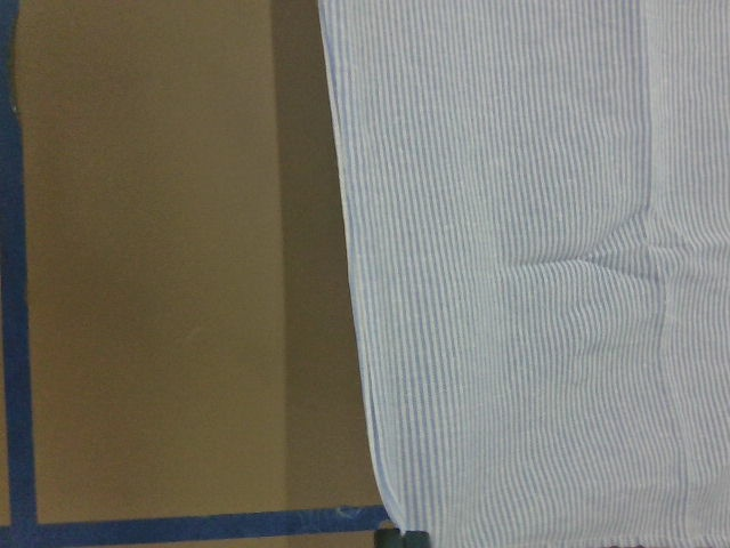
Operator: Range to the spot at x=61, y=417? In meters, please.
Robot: 0.207 m
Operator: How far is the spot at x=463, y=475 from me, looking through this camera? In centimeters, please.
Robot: 19.2 cm
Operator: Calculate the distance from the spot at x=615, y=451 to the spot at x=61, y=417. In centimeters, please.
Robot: 22.4 cm
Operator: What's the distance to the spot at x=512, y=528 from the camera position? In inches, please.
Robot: 8.2 in
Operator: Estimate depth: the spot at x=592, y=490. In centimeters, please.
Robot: 21.6 cm
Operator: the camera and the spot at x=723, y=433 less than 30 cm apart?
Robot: yes
